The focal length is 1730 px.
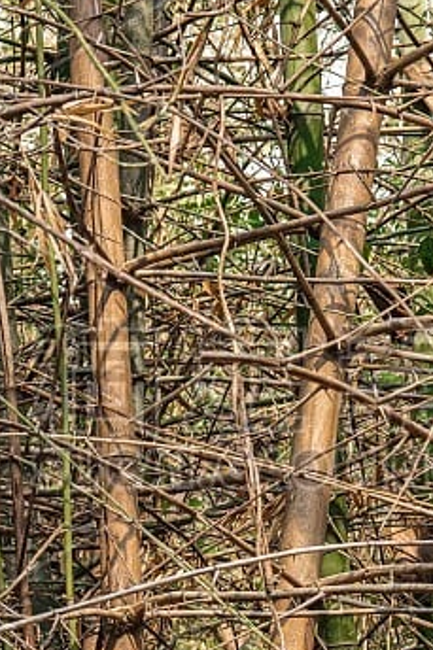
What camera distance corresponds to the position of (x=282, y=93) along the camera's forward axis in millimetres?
2912

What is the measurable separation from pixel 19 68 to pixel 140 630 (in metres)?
1.54

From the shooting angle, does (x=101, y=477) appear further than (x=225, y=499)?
No

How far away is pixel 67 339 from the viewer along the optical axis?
11.3 feet

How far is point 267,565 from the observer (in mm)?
3055

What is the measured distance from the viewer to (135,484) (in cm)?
301

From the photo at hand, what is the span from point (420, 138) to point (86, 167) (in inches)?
53.9

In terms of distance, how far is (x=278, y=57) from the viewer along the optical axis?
2953mm

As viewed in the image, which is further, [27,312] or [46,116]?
[27,312]

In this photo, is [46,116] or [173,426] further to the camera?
[173,426]

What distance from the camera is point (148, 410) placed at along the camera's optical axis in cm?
340

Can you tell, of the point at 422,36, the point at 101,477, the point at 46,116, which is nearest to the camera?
the point at 46,116

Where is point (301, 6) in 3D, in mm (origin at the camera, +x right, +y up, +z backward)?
(184, 685, -3745)

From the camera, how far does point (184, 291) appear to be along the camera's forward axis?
4.20 m

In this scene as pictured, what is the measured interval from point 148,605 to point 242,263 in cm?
117

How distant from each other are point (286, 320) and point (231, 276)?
1.09 metres

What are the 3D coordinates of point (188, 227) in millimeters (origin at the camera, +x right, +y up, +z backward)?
(-60, 209, -3736)

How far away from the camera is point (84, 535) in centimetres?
356

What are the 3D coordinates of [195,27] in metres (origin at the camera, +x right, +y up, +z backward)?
(-0.05, 0.69, -4.04)

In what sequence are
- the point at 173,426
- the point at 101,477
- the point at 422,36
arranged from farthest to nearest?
the point at 422,36, the point at 173,426, the point at 101,477

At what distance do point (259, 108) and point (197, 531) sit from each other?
0.85m

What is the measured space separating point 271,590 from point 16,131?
0.90m

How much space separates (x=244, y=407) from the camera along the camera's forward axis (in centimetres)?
267
